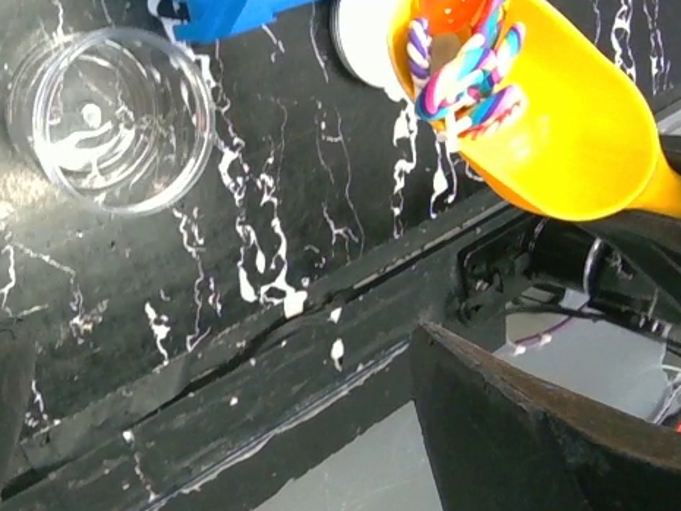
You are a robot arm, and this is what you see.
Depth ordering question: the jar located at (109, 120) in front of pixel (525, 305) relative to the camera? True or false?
True
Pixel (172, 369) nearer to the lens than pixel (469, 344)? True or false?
False
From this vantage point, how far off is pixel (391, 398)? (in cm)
~53.3 cm
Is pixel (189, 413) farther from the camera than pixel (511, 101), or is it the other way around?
Pixel (189, 413)
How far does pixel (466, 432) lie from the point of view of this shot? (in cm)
~11.9 cm
